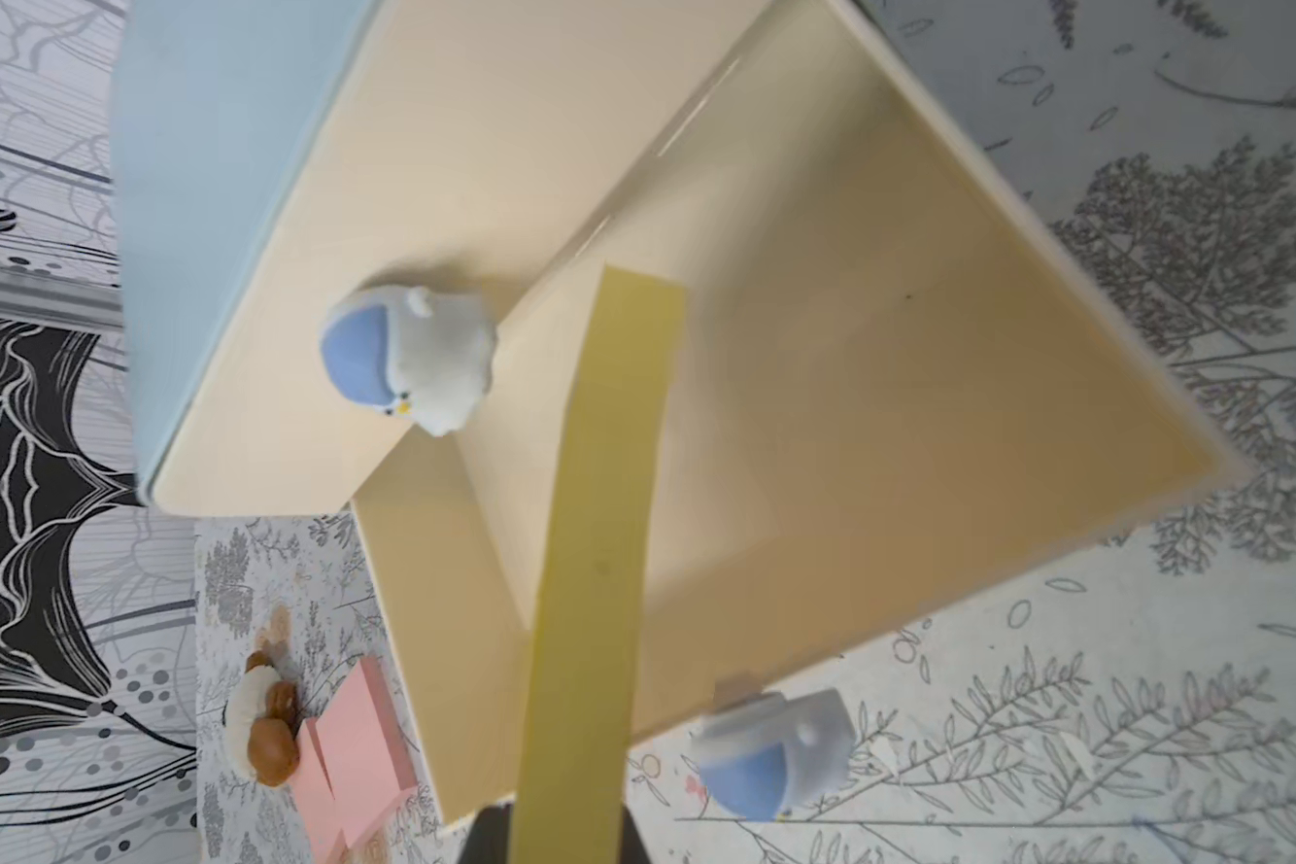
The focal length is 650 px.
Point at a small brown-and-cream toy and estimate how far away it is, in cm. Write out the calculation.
Location: (264, 703)
Edges: (223, 717), (299, 719)
Apparent size = sqrt((299 - 223)**2 + (719 - 717)**2) = 76 px
Actual size ~ 5.7 cm
Depth = focal length * actual size / apparent size = 650 * 5.7 / 76 = 48.8 cm
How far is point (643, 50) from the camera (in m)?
0.10
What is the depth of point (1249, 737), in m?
0.14
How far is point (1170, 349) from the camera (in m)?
0.15
